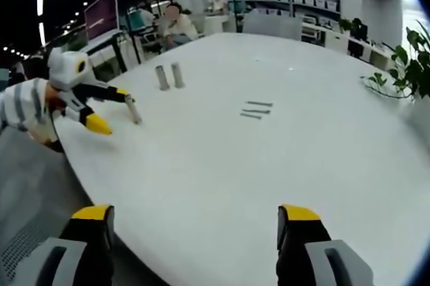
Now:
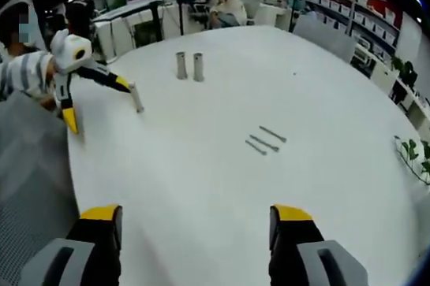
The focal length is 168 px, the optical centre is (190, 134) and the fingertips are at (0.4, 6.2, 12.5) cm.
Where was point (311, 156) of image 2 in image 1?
[297, 109]
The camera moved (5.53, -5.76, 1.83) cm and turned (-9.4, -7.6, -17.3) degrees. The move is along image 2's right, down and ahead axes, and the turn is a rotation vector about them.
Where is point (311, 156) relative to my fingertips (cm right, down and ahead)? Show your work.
Same point in image 1: (297, 109)
Lens distortion: too large to triangulate
Estimated depth ≈ 22.3 cm
Right of the camera ≈ 19.9 cm
Down from the camera ≈ 3.6 cm
Offset = (right, down, depth) - fingertips = (19.9, 3.6, 22.3) - (0.4, 6.2, 12.5) = (19.5, -2.6, 9.8) cm
Would closing now pinch that exact spot? no
